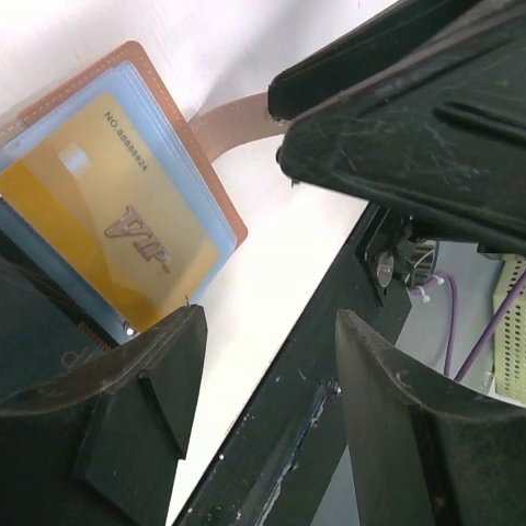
Prompt: If you edit the photo so the pocketed dark card at pixel column 7, row 331 and the gold card at pixel column 92, row 189 trade places, would the gold card at pixel column 92, row 189 then be on the left or right of the pocketed dark card at pixel column 7, row 331?
Response: Left.

Prompt: With x counting up from the image's left edge, would assigning the pocketed dark card at pixel column 7, row 331's x to the gold card at pixel column 92, row 189 by mistake give an x that is too small or too large?
Response: Too small.

